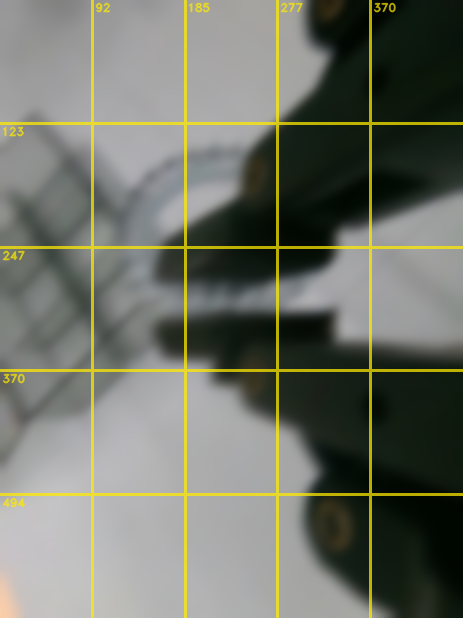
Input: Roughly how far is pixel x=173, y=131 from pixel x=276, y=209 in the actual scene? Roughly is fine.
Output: 10 in
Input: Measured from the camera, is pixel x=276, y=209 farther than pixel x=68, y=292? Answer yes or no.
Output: No
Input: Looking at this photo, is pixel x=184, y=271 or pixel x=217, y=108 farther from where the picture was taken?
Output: Pixel x=217, y=108
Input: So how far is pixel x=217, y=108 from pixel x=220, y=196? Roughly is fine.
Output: 3 in
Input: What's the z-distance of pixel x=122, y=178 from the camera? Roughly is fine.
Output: 13 in
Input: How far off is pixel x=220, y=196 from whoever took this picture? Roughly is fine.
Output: 11 in
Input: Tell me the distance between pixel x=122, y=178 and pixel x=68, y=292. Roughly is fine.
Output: 4 in
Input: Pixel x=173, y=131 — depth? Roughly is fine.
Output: 12 in
